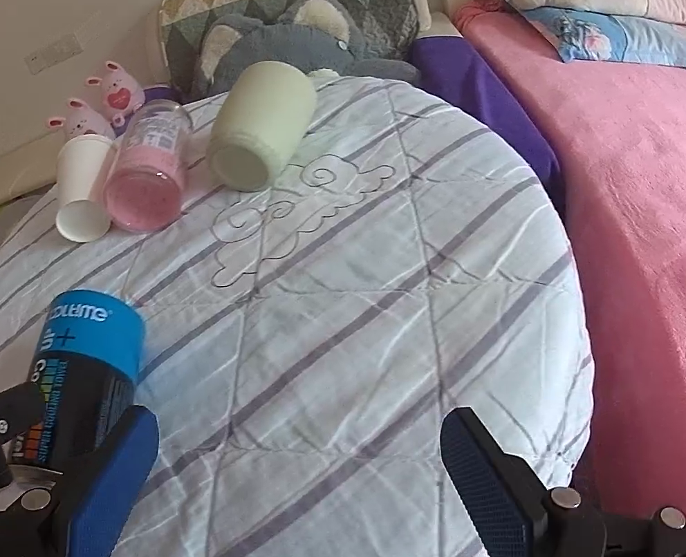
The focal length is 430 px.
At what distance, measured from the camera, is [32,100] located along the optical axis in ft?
4.049

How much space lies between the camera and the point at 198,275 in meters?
0.289

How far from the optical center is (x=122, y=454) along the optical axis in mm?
85

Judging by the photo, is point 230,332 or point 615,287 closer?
point 230,332

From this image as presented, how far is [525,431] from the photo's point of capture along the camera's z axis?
7.34 inches

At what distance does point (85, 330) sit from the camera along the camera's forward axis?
0.198 meters

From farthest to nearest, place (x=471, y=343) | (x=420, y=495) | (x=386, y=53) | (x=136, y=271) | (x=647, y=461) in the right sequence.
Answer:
(x=386, y=53) > (x=647, y=461) > (x=136, y=271) > (x=471, y=343) > (x=420, y=495)

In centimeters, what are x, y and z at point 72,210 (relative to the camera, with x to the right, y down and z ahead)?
(-23.5, -6.4, 31.8)

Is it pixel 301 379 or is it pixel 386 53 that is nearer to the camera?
pixel 301 379

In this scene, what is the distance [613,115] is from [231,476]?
0.784 m

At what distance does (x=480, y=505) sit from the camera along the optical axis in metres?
0.088

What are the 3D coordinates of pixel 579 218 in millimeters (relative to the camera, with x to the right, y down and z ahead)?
(347, -90, 553)

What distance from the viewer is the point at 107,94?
0.852 m

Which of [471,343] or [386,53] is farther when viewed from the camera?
[386,53]

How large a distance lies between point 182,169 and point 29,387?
0.247 m

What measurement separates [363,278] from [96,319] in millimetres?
158

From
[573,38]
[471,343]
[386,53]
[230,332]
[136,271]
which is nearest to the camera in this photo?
[471,343]

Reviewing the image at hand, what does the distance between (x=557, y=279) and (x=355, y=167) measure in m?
0.181

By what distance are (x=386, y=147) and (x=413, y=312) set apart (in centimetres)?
17.5

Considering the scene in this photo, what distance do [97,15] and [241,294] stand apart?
1374 millimetres

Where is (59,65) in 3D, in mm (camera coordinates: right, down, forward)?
(-990, -797, 1147)

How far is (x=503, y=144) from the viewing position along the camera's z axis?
1.132 ft

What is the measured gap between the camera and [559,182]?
0.583 m
